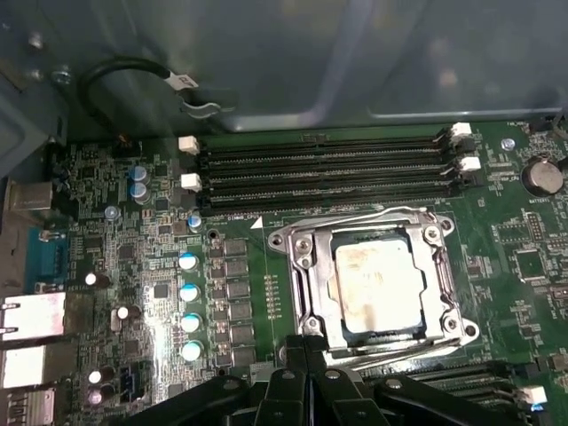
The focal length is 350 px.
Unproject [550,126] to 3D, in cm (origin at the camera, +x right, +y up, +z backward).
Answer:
(16.4, 5.5, -21.3)

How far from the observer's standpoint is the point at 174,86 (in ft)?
0.509

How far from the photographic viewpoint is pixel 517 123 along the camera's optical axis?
0.216 m

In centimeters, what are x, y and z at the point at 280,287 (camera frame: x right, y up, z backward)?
(-0.1, -3.5, -17.6)

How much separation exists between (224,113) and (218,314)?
0.102 metres

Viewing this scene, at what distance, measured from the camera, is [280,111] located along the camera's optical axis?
18.8cm

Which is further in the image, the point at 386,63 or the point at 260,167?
the point at 260,167

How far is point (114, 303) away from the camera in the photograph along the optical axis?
0.166 metres

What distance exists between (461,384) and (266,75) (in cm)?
17.2

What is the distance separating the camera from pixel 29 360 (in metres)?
0.132

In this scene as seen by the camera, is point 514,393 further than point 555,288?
No

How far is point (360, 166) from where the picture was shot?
0.195 meters

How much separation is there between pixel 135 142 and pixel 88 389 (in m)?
0.121

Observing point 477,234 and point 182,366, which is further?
point 477,234

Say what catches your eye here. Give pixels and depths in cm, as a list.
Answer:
- closed cpu cover (444, 284): 17.9 cm

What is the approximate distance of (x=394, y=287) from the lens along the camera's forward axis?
173 millimetres

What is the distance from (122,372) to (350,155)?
0.505 feet

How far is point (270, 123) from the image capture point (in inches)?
7.69
